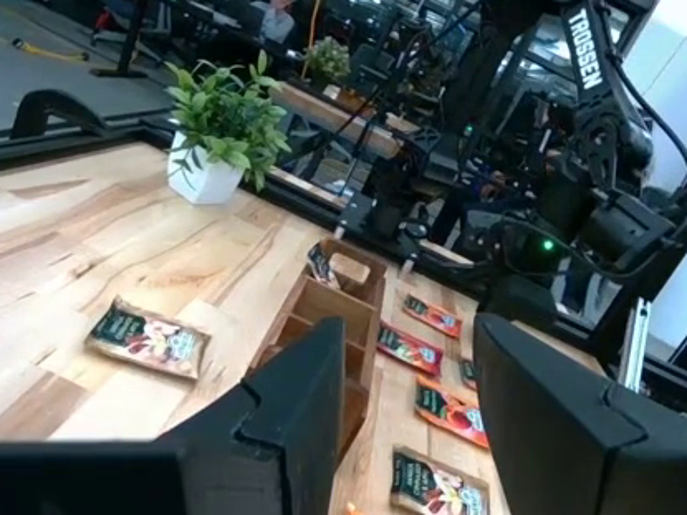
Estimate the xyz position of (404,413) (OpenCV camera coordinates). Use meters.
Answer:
(0.050, 0.128, 0.441)

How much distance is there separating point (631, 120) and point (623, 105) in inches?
0.69

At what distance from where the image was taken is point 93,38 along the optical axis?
428.3 cm

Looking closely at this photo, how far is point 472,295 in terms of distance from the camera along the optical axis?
0.770m

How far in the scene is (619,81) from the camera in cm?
54.0

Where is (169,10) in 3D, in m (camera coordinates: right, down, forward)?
(-1.240, -1.763, 3.834)

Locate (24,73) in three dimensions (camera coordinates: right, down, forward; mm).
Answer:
(-2100, -1209, 3562)

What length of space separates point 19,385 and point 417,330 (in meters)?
0.387

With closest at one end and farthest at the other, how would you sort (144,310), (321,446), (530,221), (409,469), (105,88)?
(321,446) → (409,469) → (144,310) → (530,221) → (105,88)

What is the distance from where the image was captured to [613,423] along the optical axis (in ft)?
0.205

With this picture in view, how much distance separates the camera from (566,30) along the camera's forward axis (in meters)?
0.594

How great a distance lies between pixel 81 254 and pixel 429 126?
18.31 inches

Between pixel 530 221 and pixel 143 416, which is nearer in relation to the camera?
pixel 143 416

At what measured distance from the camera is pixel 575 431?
2.54 inches

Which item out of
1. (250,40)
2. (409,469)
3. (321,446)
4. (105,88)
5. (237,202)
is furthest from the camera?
(105,88)

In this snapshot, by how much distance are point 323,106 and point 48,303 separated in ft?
5.170

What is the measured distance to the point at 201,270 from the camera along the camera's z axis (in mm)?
508

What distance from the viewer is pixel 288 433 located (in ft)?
0.206

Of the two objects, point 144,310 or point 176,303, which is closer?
point 144,310

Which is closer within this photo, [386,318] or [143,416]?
[143,416]

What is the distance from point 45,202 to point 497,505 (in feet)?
1.501

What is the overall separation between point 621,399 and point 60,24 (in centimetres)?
520.1

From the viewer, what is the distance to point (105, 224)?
1.666 feet
